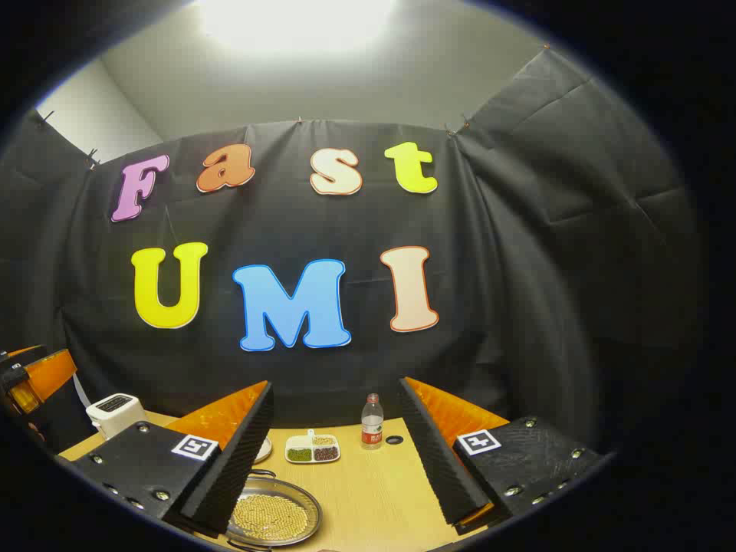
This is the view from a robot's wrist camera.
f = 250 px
Query: How far is the spot at pixel x=195, y=240 from me, looking through this camera?
Result: 630 mm
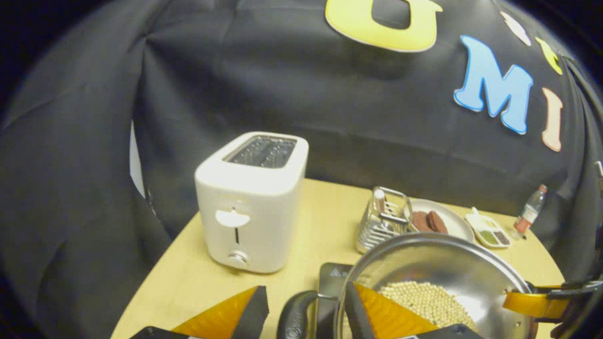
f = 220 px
Query: How far is the spot at pixel x=357, y=249 from me, looking through this camera?
Result: 295 mm
